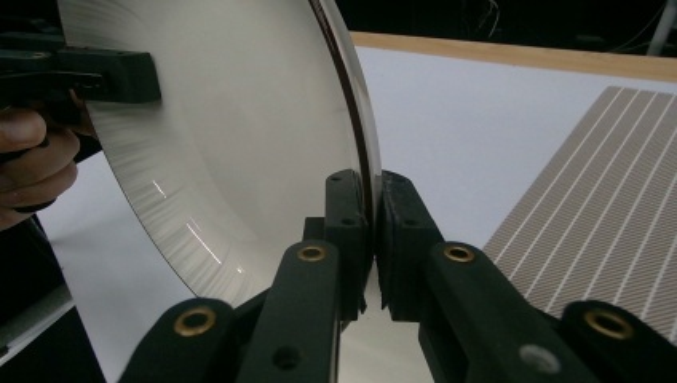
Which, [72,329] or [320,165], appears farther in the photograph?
[72,329]

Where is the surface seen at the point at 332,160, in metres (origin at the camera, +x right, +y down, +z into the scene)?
(-0.002, -0.012, 0.126)

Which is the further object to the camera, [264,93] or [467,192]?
[467,192]

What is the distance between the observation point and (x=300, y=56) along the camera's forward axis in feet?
0.371

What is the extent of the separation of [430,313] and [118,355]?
0.838 feet

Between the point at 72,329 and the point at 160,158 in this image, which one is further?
the point at 72,329

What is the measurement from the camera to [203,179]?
0.182m

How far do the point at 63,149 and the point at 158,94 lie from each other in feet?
0.247

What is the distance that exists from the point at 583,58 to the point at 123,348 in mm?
552

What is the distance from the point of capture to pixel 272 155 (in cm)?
15.2

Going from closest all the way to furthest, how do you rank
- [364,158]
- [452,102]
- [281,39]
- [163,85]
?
[364,158] < [281,39] < [163,85] < [452,102]

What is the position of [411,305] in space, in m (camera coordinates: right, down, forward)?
(0.017, 0.026, 0.080)

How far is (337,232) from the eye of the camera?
0.256 feet

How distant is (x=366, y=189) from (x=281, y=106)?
5.8 centimetres

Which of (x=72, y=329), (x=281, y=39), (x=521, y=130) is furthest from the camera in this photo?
(x=521, y=130)

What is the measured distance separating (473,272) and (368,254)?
33 millimetres

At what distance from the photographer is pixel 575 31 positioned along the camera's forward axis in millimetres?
1331

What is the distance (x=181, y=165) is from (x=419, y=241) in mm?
151

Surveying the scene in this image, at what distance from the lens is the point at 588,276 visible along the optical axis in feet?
0.684

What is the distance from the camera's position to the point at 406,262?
3.08 inches

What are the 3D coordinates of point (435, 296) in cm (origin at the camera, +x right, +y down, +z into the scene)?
(2.0, 2.1, 7.0)

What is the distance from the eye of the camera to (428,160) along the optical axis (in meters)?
0.321

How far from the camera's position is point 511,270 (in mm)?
223
